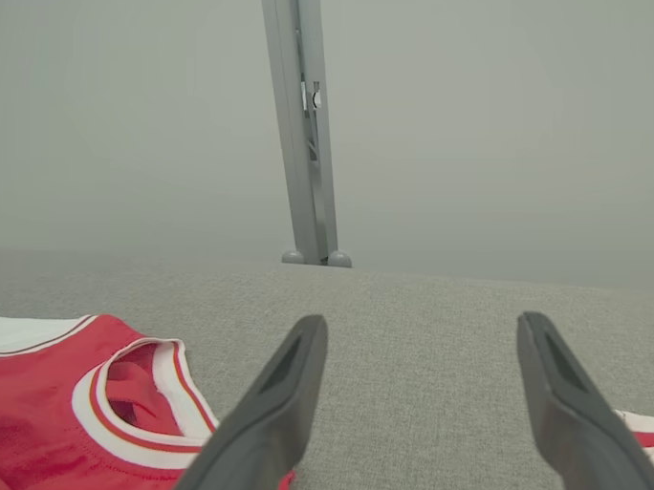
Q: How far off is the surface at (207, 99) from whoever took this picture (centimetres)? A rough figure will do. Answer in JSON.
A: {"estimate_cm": 74}
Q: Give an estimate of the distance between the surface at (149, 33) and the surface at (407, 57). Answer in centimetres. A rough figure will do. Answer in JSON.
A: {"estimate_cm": 36}
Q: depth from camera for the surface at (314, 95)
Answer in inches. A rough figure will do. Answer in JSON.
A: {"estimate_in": 28}
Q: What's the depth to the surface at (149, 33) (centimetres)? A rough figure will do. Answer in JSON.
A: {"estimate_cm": 73}
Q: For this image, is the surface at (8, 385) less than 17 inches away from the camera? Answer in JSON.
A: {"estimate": true}
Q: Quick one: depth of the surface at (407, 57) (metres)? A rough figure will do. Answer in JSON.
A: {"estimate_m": 0.64}
